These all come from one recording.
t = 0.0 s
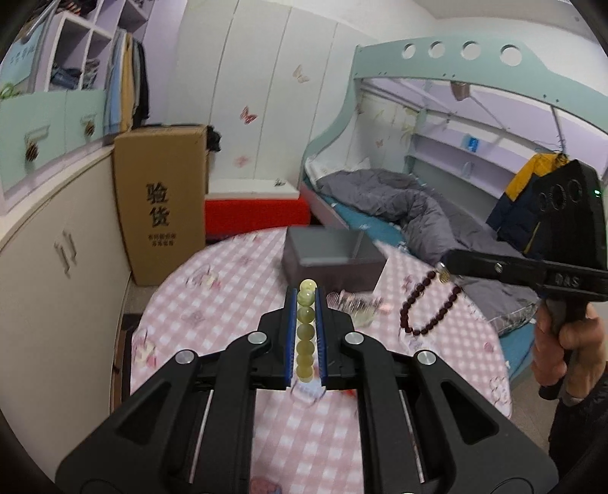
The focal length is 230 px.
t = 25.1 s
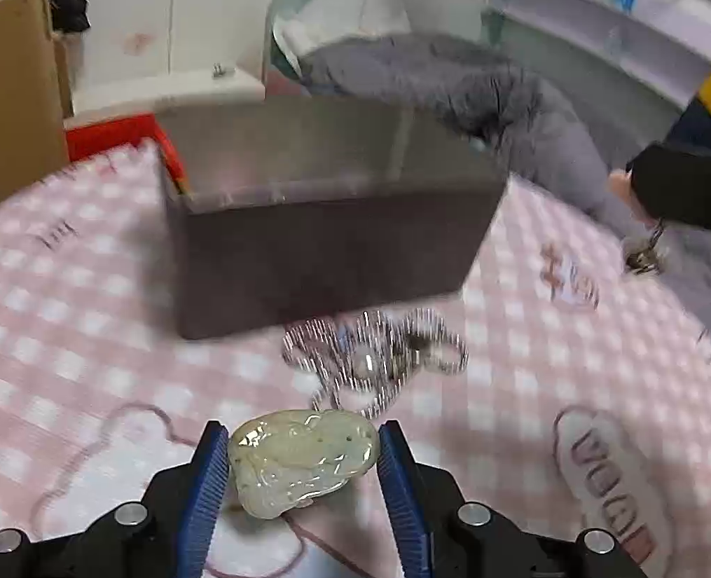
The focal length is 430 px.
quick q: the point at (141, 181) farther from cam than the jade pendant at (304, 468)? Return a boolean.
True
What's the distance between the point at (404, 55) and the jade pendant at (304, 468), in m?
About 1.52 m
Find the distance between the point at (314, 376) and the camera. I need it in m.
About 0.17 m
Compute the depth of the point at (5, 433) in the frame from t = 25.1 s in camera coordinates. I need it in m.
About 0.12 m
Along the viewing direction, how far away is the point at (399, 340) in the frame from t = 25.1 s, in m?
About 0.19 m
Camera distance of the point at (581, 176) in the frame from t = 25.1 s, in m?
About 0.76 m
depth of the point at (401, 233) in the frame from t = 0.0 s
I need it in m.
About 1.30 m
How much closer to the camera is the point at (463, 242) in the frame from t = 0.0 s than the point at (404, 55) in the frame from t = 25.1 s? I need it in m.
0.22 m
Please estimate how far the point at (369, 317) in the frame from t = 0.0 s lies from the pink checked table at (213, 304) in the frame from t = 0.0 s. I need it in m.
About 0.22 m
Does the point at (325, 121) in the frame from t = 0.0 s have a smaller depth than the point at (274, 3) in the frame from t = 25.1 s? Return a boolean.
False
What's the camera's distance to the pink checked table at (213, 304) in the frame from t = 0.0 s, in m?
About 0.29 m
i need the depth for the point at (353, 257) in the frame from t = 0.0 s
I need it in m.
About 0.36 m
